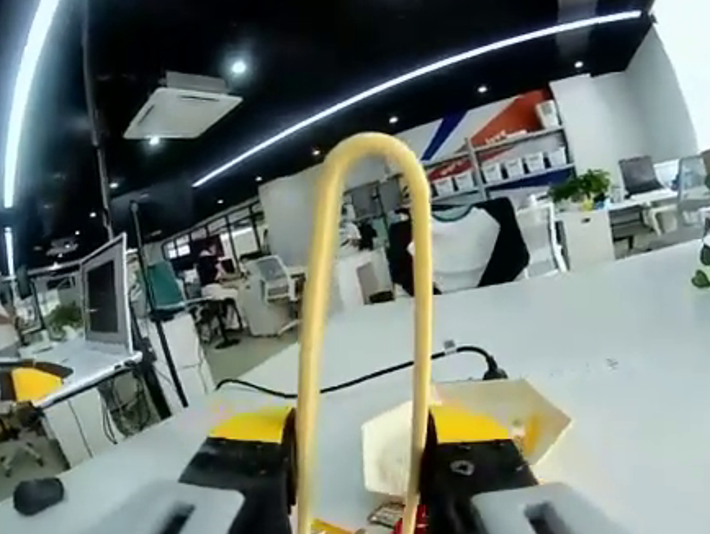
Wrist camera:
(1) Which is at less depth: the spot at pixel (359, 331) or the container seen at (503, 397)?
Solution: The container seen at (503, 397).
